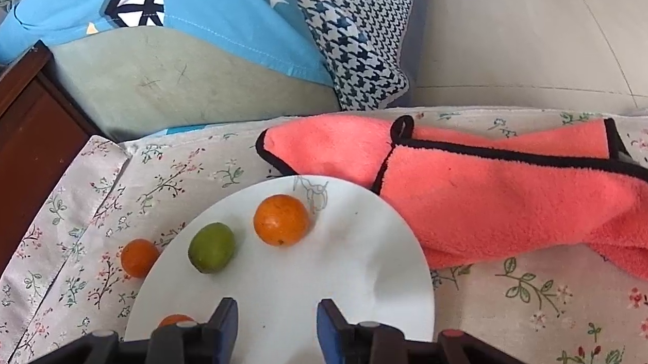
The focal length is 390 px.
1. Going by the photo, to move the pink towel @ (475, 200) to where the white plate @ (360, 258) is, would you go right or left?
Left.
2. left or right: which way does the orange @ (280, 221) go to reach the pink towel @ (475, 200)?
Right.
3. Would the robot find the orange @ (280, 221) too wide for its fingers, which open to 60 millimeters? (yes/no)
No.
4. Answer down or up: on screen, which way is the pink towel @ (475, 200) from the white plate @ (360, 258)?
Up.
